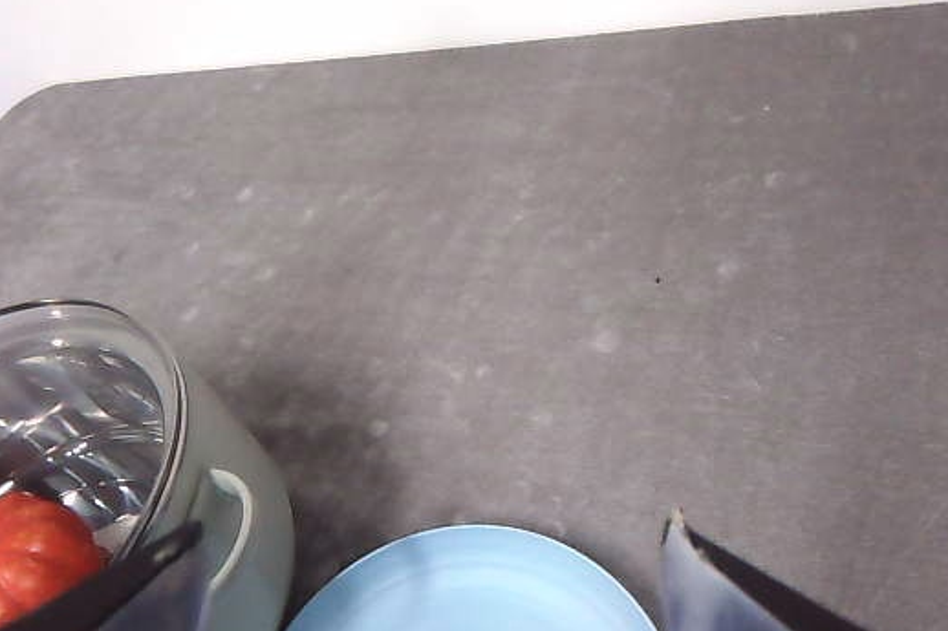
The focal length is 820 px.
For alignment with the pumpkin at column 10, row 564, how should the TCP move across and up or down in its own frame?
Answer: Left by 0.197 meters and down by 0.145 meters.
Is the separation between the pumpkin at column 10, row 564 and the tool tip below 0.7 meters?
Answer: Yep.
